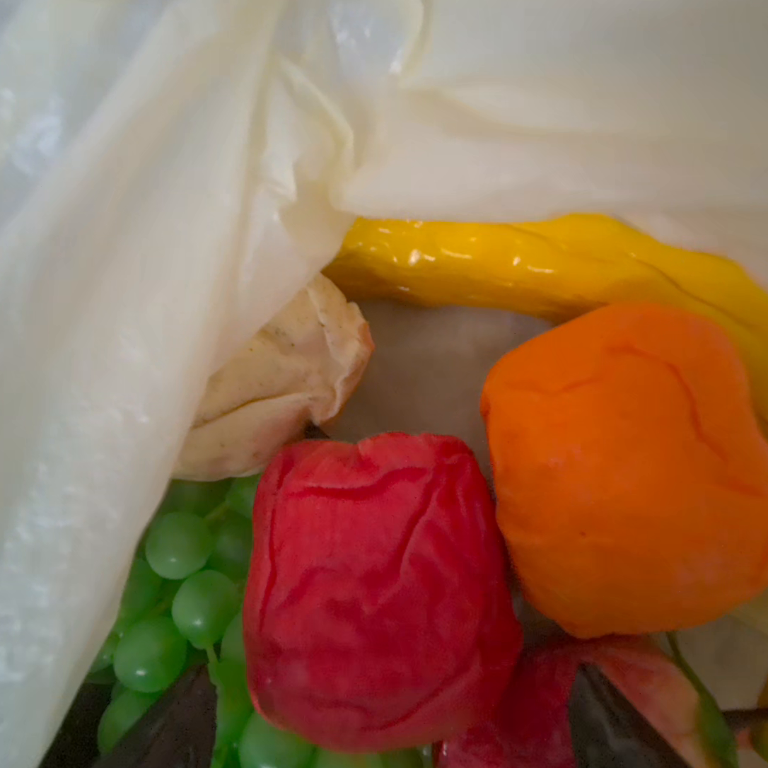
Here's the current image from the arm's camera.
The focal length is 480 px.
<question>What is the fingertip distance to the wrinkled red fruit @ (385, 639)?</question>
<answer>Approximately 0.012 metres</answer>
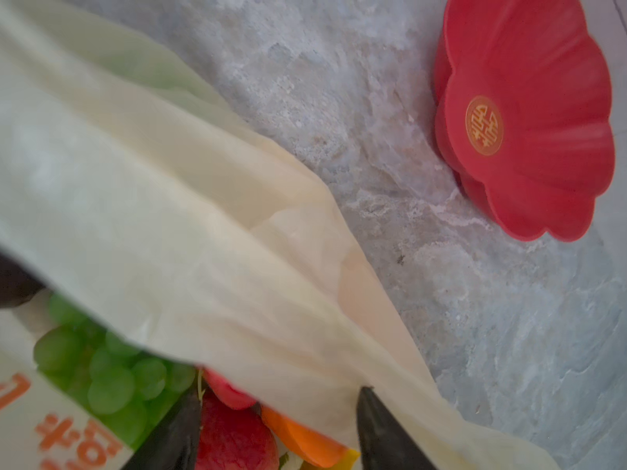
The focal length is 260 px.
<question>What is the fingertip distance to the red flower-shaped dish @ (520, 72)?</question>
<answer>Approximately 0.412 metres</answer>
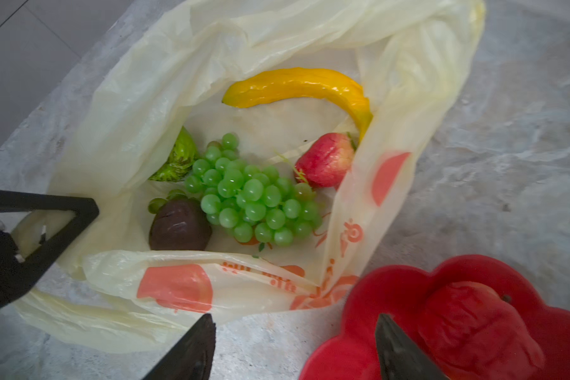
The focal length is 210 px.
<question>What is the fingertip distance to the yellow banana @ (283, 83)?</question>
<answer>Approximately 0.245 metres</answer>
